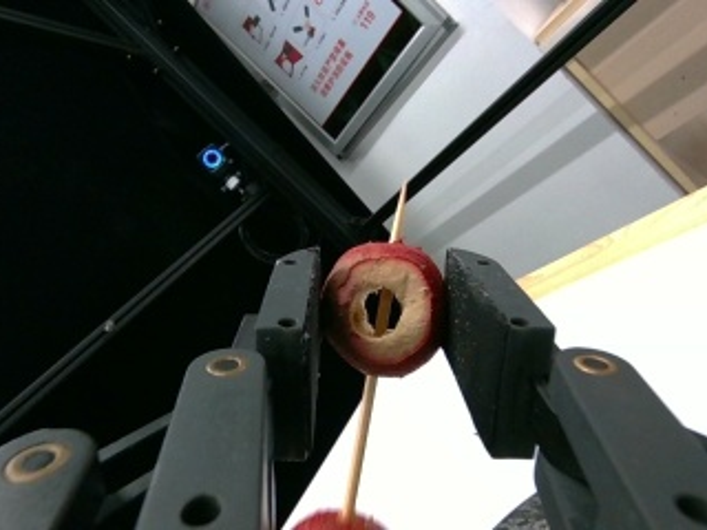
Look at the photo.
What's the straight distance from pixel (699, 252) over to the wall-mounted instruction display near (321, 45)? -> 1.55 m
What's the straight distance from pixel (270, 40) over to pixel (500, 252)? -> 1.14 m
What's the straight distance from pixel (613, 122) over to pixel (233, 502)? -> 1.61 m
